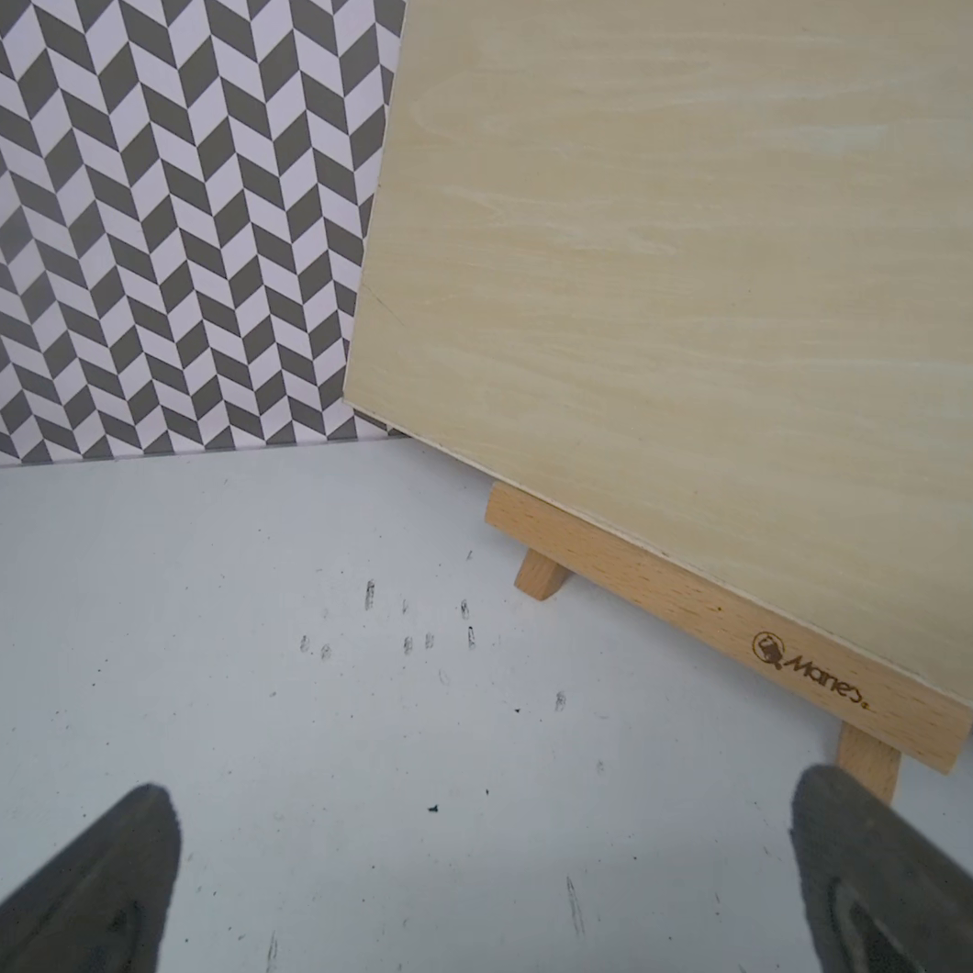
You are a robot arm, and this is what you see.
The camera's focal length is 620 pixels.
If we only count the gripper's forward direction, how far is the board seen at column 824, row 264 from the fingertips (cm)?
15.2cm

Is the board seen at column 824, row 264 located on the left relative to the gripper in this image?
No

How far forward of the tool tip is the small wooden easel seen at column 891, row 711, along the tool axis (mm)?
87mm

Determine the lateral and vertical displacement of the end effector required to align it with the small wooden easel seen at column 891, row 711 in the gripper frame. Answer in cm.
Right: 14.9cm, then down: 7.5cm

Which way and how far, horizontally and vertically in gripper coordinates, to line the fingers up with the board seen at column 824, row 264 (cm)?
Right: 12.8cm, then up: 4.9cm

